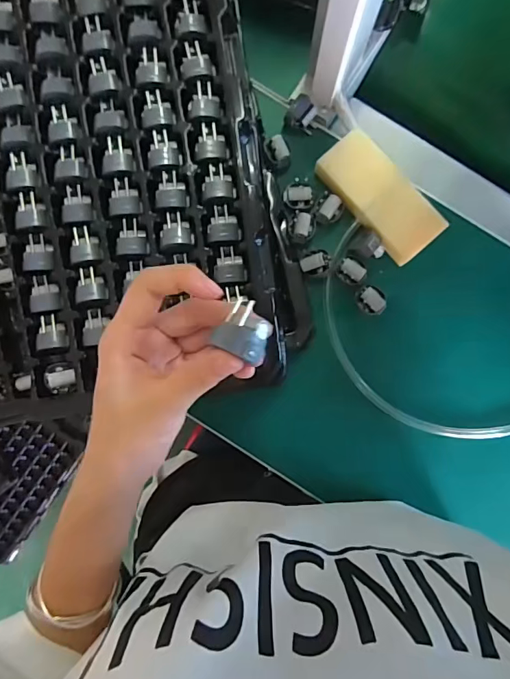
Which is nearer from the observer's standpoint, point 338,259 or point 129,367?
point 129,367

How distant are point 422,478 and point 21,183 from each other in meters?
0.420

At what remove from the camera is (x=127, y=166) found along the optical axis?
1.191ft

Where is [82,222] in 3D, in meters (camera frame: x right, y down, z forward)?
(-0.136, -0.093, 0.367)

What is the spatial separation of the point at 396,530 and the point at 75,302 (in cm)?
30.5

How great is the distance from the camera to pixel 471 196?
1.531ft

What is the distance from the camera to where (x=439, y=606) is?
0.255 m

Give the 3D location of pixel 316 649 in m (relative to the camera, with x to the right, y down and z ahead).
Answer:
(0.030, 0.153, 0.228)

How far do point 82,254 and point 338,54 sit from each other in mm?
252

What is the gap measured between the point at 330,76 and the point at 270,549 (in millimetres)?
367

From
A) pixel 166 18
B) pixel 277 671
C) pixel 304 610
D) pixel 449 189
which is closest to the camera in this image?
pixel 277 671

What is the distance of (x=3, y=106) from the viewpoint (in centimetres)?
36.5

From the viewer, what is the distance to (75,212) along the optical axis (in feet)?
1.196

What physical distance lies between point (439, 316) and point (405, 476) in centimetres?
14.9

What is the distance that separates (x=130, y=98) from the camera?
35.9cm

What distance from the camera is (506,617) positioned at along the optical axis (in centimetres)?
25.7

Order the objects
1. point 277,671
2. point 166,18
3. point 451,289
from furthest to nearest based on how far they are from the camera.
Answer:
point 451,289 → point 166,18 → point 277,671

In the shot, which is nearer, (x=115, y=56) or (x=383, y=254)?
(x=115, y=56)

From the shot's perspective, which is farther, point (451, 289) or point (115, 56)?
point (451, 289)

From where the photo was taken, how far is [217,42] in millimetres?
351

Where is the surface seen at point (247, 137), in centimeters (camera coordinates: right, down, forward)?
(-0.6, -16.2, 37.1)

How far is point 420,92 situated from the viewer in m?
0.544

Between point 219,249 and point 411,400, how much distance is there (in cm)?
22.4
